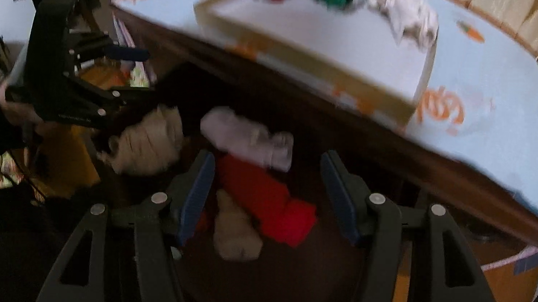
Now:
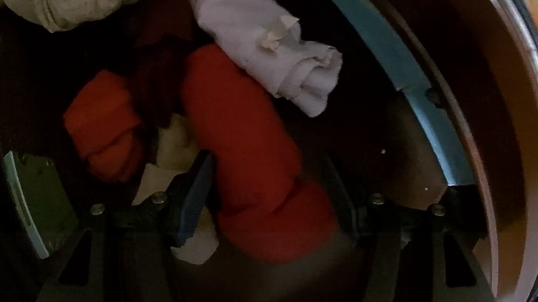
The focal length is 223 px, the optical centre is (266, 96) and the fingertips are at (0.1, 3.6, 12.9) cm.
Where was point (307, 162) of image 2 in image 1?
[294, 193]
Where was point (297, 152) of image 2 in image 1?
[285, 188]
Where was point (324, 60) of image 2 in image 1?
[281, 142]
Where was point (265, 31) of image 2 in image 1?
[248, 139]
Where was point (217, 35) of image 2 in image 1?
[228, 149]
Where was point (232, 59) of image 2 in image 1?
[239, 159]
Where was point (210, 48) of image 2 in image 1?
[227, 155]
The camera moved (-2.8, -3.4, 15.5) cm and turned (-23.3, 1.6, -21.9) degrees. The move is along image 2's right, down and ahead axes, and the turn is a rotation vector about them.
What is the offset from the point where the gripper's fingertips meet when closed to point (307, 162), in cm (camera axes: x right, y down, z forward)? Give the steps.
Match in image 1: (294, 193)
Lens distortion: too large to triangulate
Depth by eye ≈ 15.3 cm
Right of the camera ≈ 2.9 cm
Down from the camera ≈ 4.7 cm
From the fingertips = (right, down, depth) - fingertips = (2.9, 4.7, 15.3) - (0.1, 3.6, 12.9) = (2.8, 1.1, 2.4) cm
Would the fingertips close on that exact spot? no
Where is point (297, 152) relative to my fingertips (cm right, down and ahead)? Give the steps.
Match in image 1: (285, 188)
Lens distortion: too large to triangulate
Depth by eye ≈ 12.9 cm
Right of the camera = (x - centre x) × depth / focal length = (297 - 266) × 12.9 / 223 = 1.8 cm
Down from the camera = (y - centre y) × depth / focal length = (152 - 96) × 12.9 / 223 = 3.2 cm
From the fingertips = (right, down, depth) - fingertips = (1.8, 3.2, 12.9) - (0.1, 3.6, 12.9) = (1.7, -0.4, 0.0) cm
Would the fingertips close on that exact spot? yes
